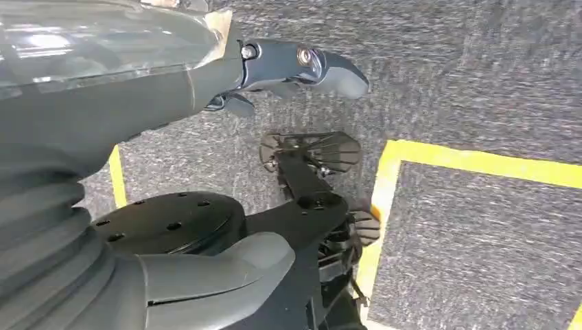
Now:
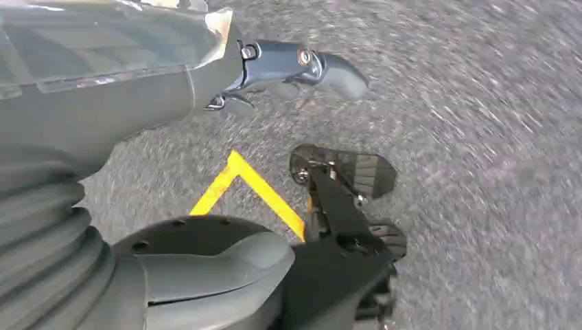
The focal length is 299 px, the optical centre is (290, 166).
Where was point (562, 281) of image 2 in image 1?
[514, 217]
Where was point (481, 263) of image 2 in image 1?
[444, 214]
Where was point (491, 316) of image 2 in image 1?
[460, 261]
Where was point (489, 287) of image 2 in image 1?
[454, 234]
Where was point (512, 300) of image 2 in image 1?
[475, 242]
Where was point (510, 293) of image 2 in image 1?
[473, 237]
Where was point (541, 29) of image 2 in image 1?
out of view
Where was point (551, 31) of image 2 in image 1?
out of view
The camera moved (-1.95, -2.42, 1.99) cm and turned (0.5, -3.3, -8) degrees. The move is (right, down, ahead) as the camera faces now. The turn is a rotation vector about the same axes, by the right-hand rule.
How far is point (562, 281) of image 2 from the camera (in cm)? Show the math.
Match in image 1: (514, 217)
Lens distortion: small
Without the rotation = (514, 217) rotated by (-0.5, 3.3, 8) degrees = (532, 256)
Shift in x = 532 - 562 = -30 px
Pixels from centre = 532 - 290 = 242 px
Depth = (focal length × move right - pixels from centre × move ahead) / shift = (299 × (-1.95) - 242 × 1.99) / (-30) = (-583.05 - 481.58) / (-30) = -1064.63 / (-30) = 35.5 cm
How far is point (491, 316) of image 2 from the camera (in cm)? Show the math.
Match in image 1: (460, 261)
Lens distortion: small
Without the rotation = (460, 261) rotated by (-0.5, 3.3, 8) degrees = (468, 292)
Shift in y = 292 - 316 = -24 px
Pixels from centre = 292 - 166 = 126 px
Depth = (focal length × move down - pixels from centre × move ahead) / shift = (299 × (-2.42) - 126 × 1.99) / (-24) = (-723.58 - 250.74) / (-24) = -974.32 / (-24) = 40.6 cm
